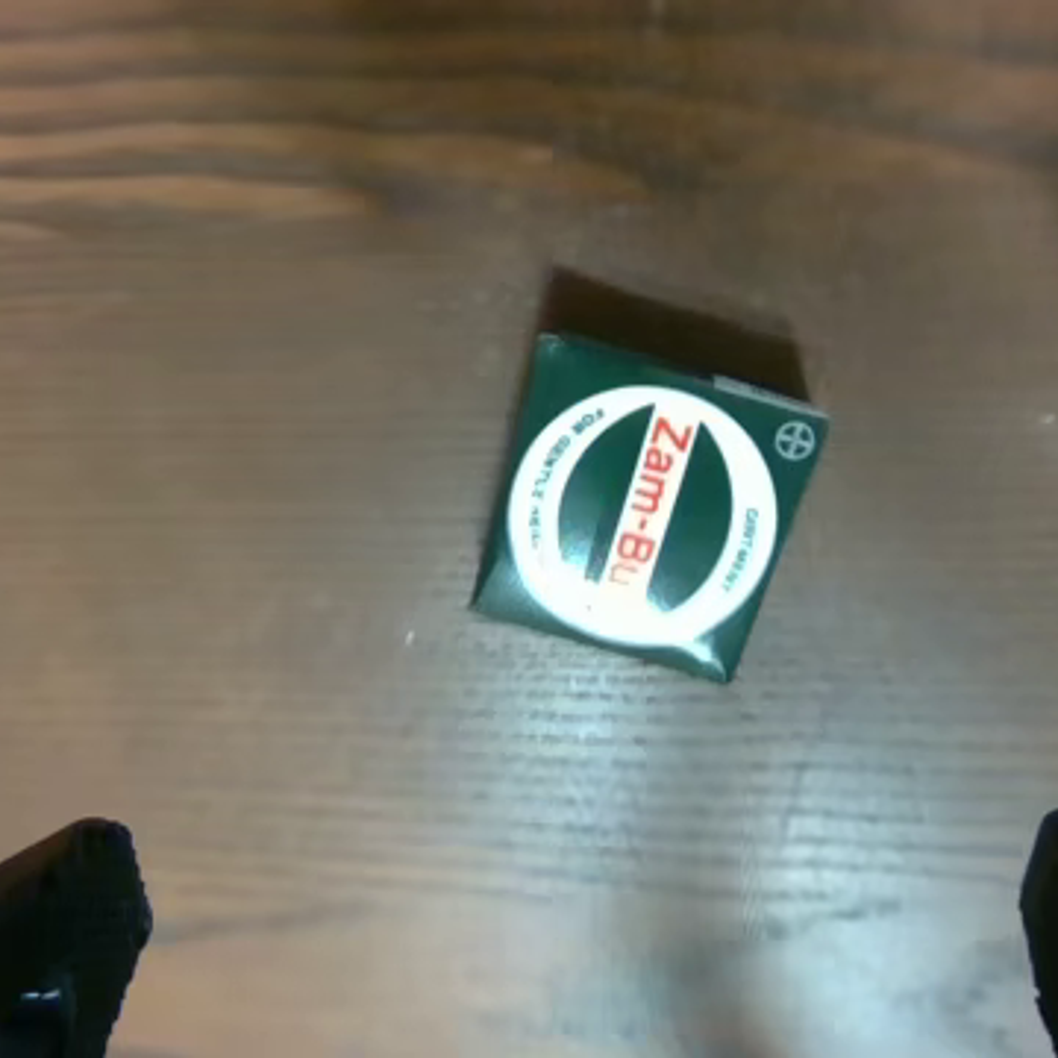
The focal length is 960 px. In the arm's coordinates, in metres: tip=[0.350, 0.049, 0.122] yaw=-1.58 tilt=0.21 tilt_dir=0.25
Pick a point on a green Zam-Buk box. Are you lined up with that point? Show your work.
Green Zam-Buk box: at (665, 456)
Where the gripper would land: (584, 562)
Error right in the picture ≈ 0.016 m
Error up in the picture ≈ 0.023 m
Picture right, in the arm's axes = (cos(yaw), sin(yaw)) = (cos(-1.58), sin(-1.58)) = (-0.009, -1.000)
Picture up, in the arm's axes = (-sin(yaw), cos(yaw)) = (1.000, -0.009)
Move = error right × picture right + error up × picture up = 0.016 × (-0.009, -1.000) + 0.023 × (1.000, -0.009) = (0.023, -0.016) m
Goal = tip + move = (0.350, 0.049) + (0.023, -0.016) = (0.373, 0.033) m
Distance to move = √(0.023² + (-0.016)²) = 0.028 m
Lined up (within 0.02 m)? 0.028 ≥ 0.02, so no
